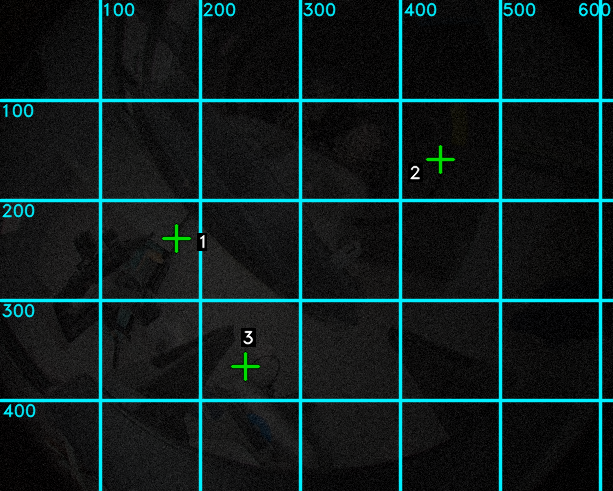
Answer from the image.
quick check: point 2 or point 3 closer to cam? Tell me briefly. Point 2, I think.
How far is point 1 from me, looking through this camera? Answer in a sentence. It's about 205.2 cm away.
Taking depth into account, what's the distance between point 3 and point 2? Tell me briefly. Best guess: 89.8 cm.
